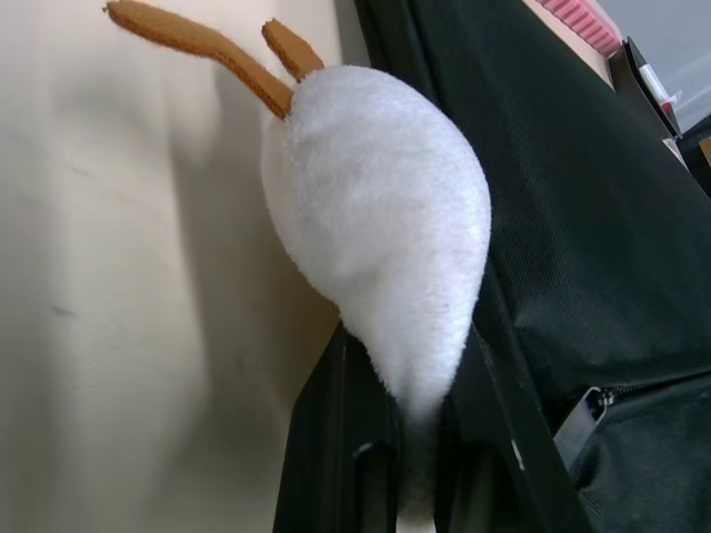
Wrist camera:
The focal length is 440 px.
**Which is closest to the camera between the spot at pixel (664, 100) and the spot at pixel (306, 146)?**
The spot at pixel (306, 146) is closest.

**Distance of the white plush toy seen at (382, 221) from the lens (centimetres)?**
About 6.5 cm from the camera.

